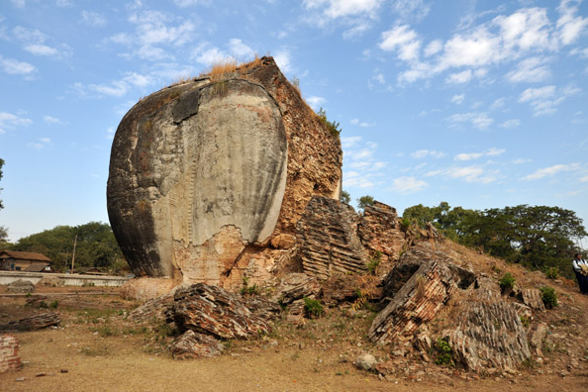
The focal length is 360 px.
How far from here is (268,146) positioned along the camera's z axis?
970 cm

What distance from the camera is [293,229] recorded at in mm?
10649

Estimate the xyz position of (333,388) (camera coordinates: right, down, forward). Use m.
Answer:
(0.52, 2.54, 4.82)

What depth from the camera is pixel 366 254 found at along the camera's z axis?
9722mm

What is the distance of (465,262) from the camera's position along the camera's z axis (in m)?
9.70

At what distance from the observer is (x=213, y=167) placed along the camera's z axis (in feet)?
30.7

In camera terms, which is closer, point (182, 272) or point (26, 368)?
point (26, 368)

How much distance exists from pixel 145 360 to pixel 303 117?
8.09 m

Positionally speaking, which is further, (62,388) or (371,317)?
(371,317)

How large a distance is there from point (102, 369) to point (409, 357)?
4502mm

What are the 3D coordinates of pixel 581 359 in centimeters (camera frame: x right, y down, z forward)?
(451, 257, 571)

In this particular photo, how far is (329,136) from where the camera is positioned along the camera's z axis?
12.9 metres

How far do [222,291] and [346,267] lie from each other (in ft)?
11.6

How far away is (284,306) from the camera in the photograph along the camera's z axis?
830cm

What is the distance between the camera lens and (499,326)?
602 centimetres

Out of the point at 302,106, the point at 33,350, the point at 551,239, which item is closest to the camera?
the point at 33,350

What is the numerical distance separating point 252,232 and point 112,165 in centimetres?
465

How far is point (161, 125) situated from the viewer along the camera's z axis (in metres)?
9.99

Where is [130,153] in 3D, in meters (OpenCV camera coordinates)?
(-4.52, -1.16, 10.07)

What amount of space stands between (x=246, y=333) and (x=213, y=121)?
18.1 feet

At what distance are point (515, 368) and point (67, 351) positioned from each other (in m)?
6.91

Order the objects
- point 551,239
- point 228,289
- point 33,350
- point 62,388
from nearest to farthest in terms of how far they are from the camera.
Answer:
1. point 62,388
2. point 33,350
3. point 228,289
4. point 551,239
